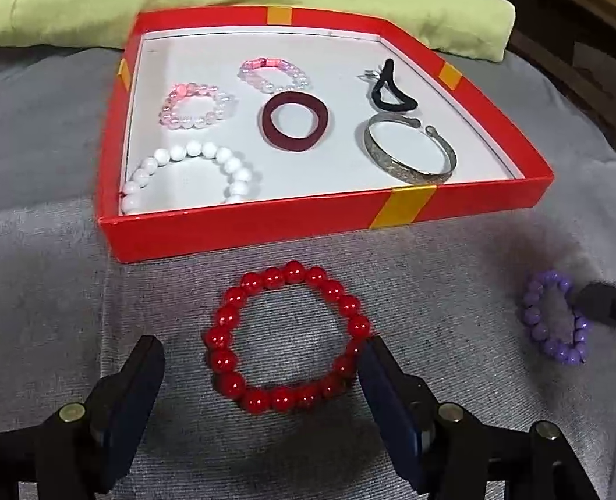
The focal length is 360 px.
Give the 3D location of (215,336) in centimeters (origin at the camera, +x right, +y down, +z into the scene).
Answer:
(-3.3, 3.2, 12.4)

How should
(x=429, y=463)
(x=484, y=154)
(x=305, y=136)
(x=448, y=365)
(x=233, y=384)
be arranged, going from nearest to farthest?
(x=429, y=463)
(x=233, y=384)
(x=448, y=365)
(x=305, y=136)
(x=484, y=154)

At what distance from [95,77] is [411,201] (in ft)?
0.873

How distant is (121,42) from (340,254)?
29.1 centimetres

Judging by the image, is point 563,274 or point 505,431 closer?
point 505,431

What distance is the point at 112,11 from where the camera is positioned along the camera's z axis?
0.232 metres

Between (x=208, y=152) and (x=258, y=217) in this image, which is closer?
(x=258, y=217)

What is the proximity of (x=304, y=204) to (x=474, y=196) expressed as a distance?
99 mm

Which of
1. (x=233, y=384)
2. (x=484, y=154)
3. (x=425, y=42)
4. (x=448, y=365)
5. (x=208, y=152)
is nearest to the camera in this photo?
(x=233, y=384)

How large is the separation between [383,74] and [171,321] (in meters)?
0.238

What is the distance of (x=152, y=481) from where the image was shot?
92 mm

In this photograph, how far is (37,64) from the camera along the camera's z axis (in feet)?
0.779

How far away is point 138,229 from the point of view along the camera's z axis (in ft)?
0.417

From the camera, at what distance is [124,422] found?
0.072 metres

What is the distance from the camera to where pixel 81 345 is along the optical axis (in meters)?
0.115

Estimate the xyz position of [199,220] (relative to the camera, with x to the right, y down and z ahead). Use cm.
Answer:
(-4.2, -1.2, 13.4)

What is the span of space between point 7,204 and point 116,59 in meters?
0.188

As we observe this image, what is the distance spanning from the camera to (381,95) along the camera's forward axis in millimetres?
245

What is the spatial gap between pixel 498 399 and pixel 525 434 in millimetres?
67

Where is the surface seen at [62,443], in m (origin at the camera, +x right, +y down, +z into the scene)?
(-0.051, 0.042, 0.055)

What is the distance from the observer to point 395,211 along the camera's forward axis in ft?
0.550

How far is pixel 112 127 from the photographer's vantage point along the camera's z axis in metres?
0.156
